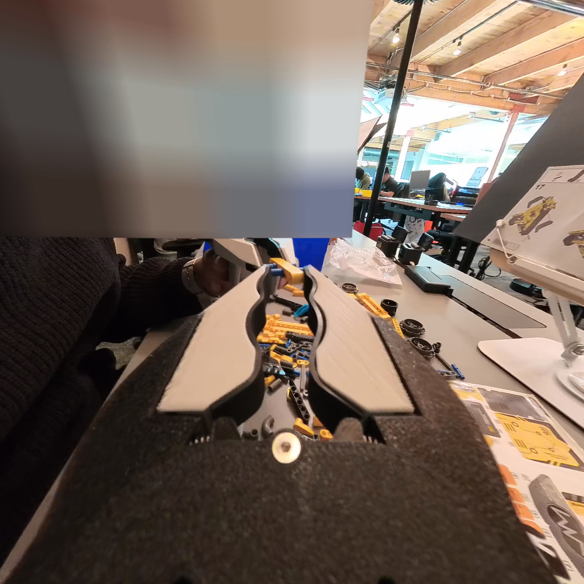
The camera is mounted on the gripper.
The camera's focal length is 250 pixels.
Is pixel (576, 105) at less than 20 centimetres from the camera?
No.
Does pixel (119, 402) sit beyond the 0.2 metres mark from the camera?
No.
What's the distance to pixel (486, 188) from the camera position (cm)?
200.3 centimetres.
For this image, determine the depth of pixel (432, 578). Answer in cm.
3.7 centimetres.
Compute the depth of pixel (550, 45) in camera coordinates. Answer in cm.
435.9 centimetres.
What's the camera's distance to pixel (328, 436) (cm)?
22.0 centimetres.
